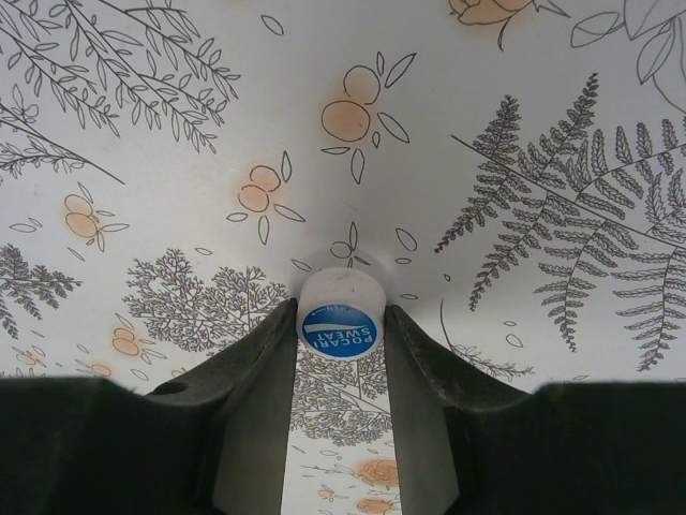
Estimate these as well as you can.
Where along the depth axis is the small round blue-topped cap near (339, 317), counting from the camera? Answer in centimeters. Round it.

Roughly 13 cm

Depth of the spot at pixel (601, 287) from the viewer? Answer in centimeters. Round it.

Roughly 14 cm

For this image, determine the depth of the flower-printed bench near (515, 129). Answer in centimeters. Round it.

Roughly 11 cm

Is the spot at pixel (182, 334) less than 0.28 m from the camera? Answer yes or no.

Yes

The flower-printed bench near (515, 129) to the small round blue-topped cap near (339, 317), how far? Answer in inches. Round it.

Roughly 3 in

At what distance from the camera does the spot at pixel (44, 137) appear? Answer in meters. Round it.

Roughly 0.12 m

